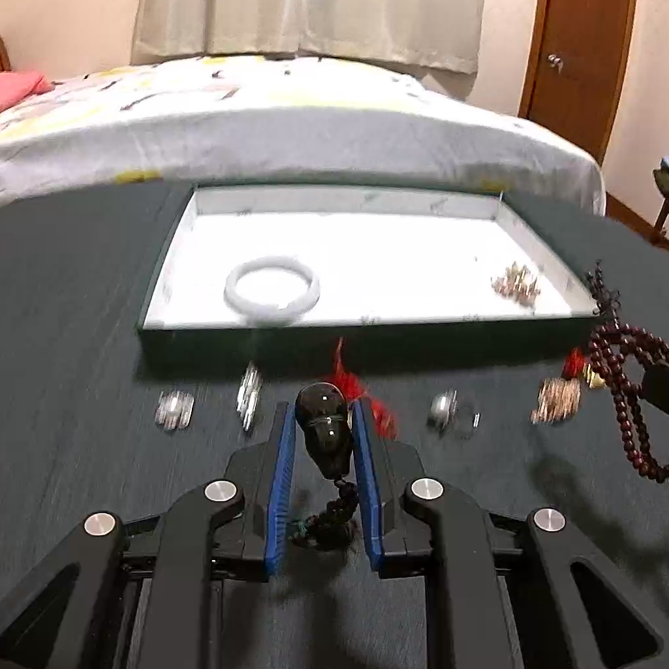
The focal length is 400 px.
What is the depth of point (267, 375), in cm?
22.5
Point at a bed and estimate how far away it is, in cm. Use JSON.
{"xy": [253, 138], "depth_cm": 52.9}
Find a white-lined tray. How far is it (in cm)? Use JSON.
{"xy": [534, 242], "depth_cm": 34.5}
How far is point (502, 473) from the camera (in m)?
0.182
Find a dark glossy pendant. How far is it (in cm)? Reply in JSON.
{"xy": [324, 425], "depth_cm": 11.4}
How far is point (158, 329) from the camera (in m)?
0.200
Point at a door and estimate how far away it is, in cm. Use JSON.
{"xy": [580, 21], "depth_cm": 146.8}
